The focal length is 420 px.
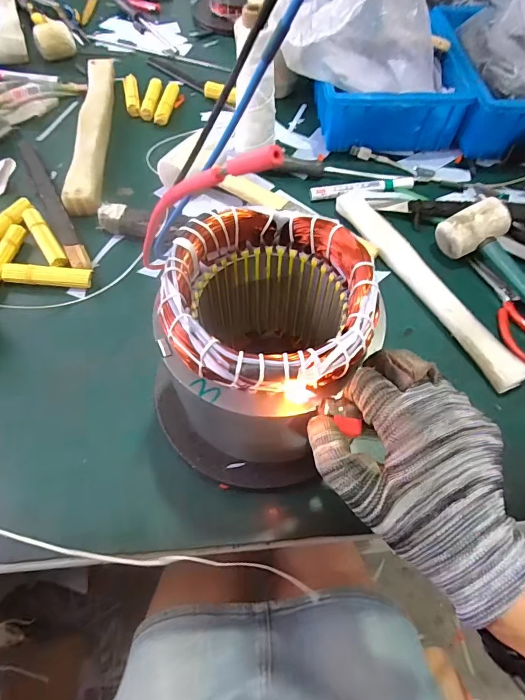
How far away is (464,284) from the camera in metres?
0.49

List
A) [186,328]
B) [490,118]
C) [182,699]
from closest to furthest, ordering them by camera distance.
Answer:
[186,328]
[182,699]
[490,118]

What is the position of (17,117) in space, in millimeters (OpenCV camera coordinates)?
(-374, -356, 644)

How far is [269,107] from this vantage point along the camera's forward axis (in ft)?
1.83

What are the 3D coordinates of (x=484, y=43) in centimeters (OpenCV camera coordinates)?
(30.8, -42.6, 58.6)

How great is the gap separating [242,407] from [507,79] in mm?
592

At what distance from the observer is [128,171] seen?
0.60 metres

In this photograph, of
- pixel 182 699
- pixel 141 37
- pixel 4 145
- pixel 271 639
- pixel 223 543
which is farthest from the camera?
pixel 141 37

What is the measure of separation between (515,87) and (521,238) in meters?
0.21

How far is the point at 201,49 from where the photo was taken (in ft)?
2.53

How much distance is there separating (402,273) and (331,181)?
19.1cm

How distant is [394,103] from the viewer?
0.55 metres

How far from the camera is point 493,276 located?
1.590ft

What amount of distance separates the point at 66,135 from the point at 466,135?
0.58m

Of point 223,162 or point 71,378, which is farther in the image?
point 223,162

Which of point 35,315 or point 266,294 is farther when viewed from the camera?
point 35,315

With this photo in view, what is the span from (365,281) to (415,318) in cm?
22.3

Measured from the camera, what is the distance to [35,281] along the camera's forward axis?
18.45 inches

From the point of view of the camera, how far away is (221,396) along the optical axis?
0.26m

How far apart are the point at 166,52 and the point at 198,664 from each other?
2.995 feet

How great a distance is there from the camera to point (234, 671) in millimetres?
421

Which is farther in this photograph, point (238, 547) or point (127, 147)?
point (127, 147)

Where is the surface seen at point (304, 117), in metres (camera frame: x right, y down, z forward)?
(0.066, -0.367, 0.666)
